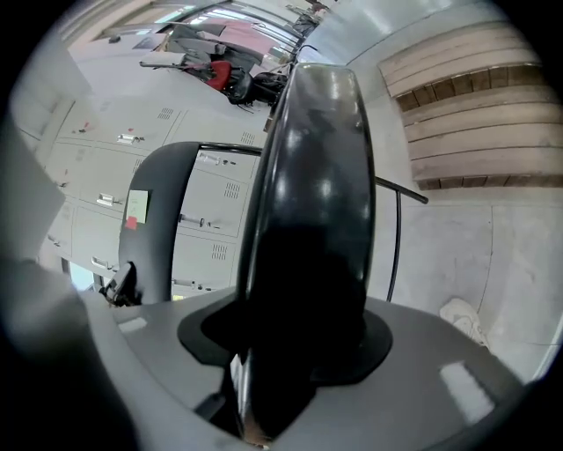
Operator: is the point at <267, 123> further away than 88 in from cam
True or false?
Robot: False
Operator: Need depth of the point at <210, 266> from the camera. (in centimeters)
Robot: 54.3 cm
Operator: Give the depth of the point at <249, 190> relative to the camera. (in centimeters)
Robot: 62.4 cm
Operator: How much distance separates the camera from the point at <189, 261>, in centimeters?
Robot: 49.8 cm
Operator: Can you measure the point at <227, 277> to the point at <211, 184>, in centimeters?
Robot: 43.5 cm
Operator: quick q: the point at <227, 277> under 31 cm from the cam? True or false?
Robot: False
